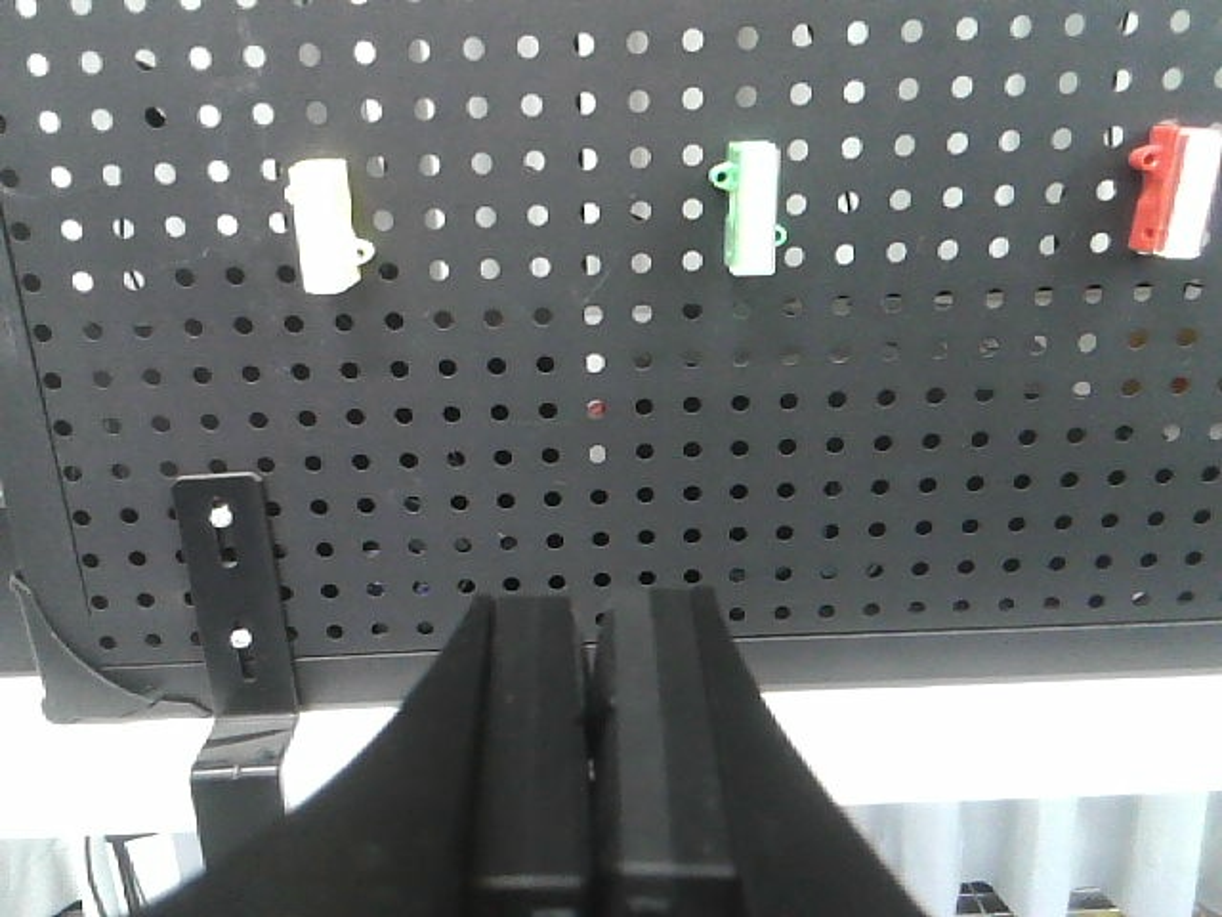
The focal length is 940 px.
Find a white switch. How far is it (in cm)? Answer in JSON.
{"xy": [327, 226], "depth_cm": 27.7}
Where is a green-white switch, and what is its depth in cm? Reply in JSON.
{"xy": [755, 207], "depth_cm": 27.9}
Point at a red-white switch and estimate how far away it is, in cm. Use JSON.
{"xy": [1173, 188], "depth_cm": 28.0}
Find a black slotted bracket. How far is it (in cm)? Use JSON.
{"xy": [233, 593], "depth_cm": 33.2}
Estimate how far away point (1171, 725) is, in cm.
34.0
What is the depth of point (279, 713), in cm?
34.6
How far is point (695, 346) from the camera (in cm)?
31.1
